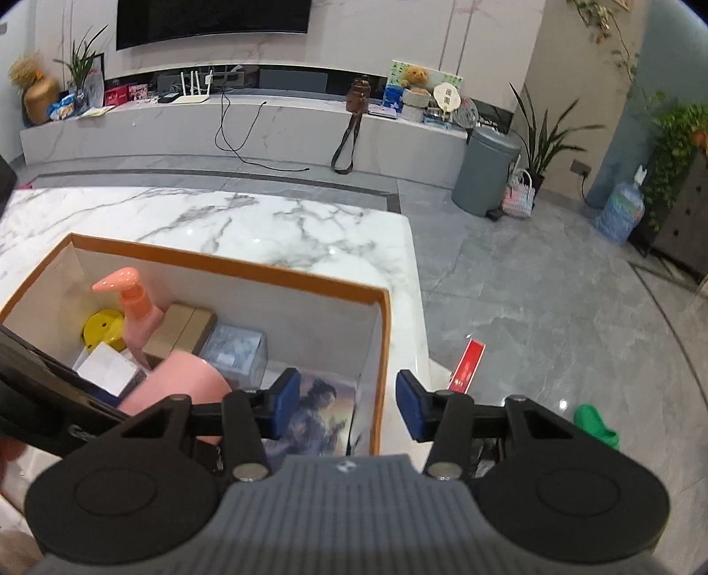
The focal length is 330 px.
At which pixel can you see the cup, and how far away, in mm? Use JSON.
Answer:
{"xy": [185, 381], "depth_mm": 167}

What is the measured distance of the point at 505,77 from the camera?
4.470 ft

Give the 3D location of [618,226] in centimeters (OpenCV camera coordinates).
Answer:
(179.2, -47.8, 162.9)

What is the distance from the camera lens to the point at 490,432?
8.4 centimetres

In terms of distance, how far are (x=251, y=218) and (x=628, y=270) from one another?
6.816 feet

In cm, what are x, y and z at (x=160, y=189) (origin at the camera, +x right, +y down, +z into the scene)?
(-34.1, -19.8, 50.9)

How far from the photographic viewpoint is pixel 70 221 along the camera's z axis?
41.4cm

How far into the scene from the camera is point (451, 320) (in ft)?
3.153

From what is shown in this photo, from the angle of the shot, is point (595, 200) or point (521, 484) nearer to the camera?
point (521, 484)

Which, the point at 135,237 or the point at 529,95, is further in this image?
the point at 529,95

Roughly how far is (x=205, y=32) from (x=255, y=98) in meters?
0.525

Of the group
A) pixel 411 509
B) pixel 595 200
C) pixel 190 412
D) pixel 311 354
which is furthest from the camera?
pixel 595 200

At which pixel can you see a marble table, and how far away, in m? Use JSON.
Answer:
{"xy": [266, 216], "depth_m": 0.479}

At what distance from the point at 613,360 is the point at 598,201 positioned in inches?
58.14

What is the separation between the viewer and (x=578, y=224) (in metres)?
1.720

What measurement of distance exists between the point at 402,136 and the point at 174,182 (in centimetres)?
111.3

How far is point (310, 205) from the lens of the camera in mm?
517

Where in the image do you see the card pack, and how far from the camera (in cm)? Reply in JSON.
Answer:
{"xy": [319, 411], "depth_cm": 23.9}

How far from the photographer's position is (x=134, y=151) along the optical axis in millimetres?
1508

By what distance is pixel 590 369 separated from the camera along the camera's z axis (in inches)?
34.84
